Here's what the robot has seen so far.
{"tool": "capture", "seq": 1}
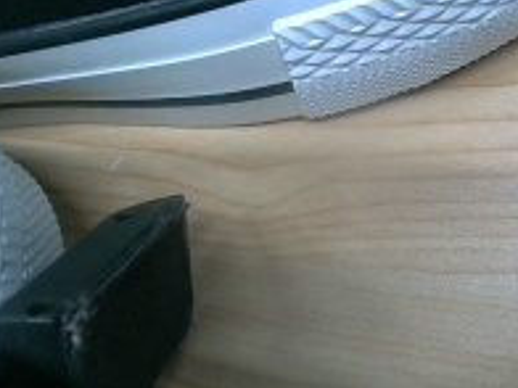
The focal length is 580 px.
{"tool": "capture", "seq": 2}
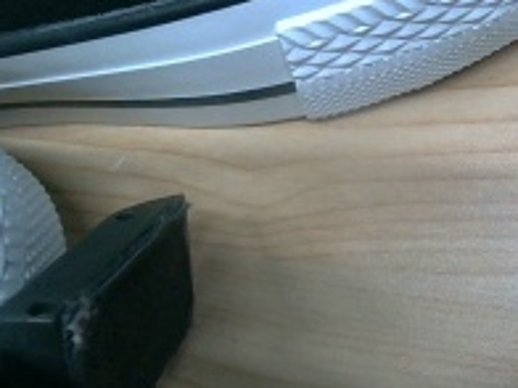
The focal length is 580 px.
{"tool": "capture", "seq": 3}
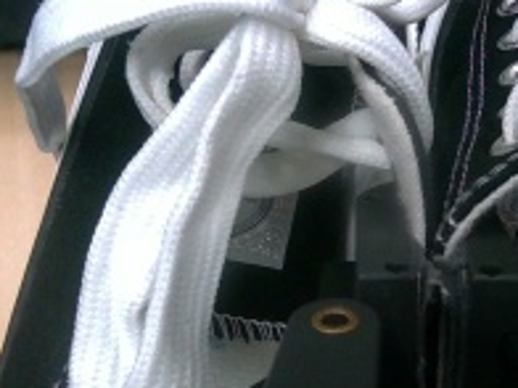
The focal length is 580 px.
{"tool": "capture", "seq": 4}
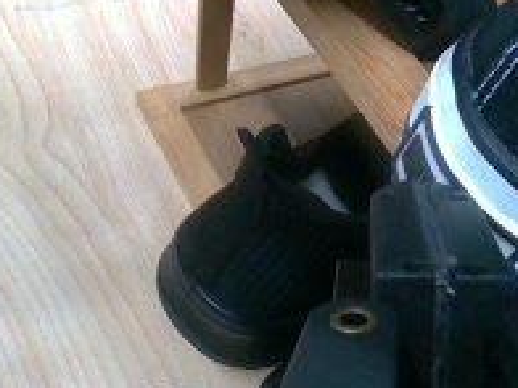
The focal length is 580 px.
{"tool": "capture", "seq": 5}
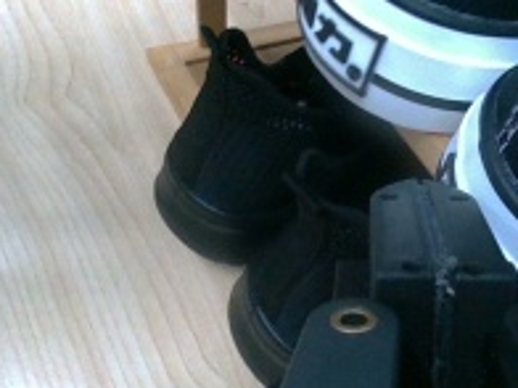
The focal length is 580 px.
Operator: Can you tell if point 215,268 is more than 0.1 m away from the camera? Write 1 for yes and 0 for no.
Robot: 1
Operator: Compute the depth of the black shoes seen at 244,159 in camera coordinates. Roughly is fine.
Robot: 0.27 m
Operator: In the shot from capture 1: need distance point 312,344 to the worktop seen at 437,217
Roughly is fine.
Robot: 0.03 m
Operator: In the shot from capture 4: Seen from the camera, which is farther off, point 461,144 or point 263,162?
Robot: Point 263,162
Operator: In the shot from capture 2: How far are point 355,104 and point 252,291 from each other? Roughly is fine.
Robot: 0.04 m
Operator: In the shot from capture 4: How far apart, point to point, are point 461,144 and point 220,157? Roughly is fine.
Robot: 0.26 m
